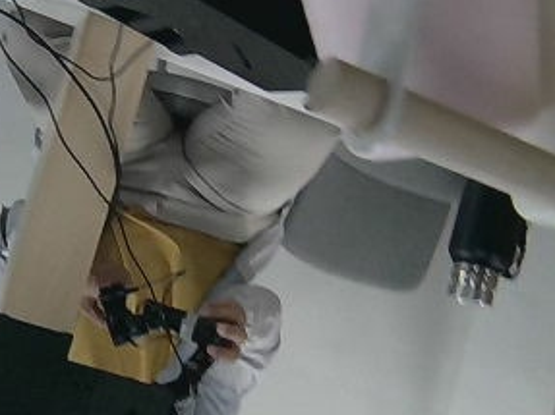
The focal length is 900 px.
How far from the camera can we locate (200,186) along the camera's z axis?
1.62m

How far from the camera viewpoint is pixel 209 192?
161.5cm

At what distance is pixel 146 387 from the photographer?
3.848ft

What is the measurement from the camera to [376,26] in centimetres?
21.9

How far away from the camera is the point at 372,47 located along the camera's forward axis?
219 millimetres

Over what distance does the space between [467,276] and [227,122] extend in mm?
610

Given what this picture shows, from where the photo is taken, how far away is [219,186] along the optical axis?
5.236ft

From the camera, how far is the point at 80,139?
1.11m

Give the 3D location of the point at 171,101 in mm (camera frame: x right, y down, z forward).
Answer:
(-194, -194, 1634)

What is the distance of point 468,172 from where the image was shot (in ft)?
0.75

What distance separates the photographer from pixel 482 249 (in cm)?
100.8

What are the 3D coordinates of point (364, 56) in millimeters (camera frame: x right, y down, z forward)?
(21, -36, 221)

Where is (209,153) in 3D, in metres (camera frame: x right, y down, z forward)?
(-0.118, -0.094, 1.565)
